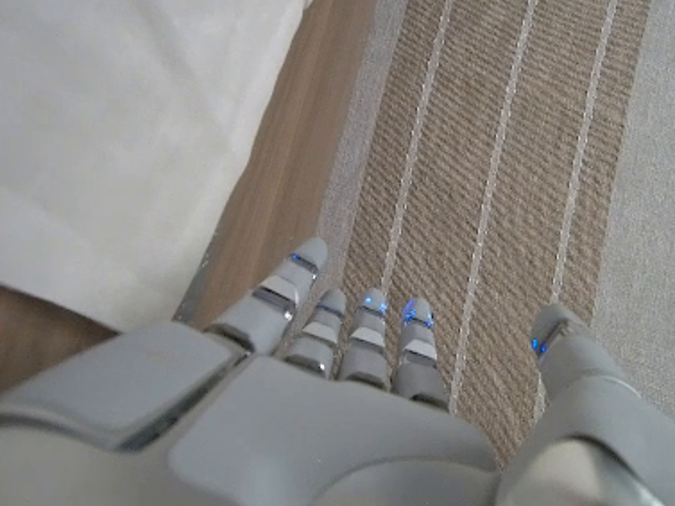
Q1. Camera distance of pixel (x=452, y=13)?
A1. 536 millimeters

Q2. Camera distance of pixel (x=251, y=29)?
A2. 225 millimeters

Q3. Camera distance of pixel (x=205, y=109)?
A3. 199 millimeters

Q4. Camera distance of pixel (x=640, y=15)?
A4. 505 millimeters

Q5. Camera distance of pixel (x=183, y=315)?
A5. 235 millimeters

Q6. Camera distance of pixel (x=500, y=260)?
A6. 478 millimeters

